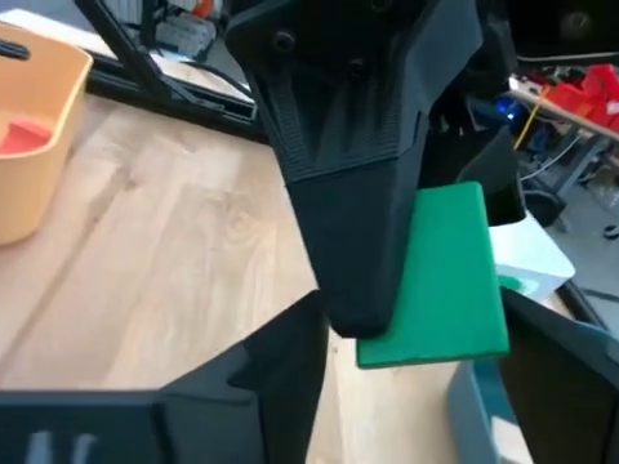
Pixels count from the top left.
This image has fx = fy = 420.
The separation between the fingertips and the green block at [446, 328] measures 0.027 metres.
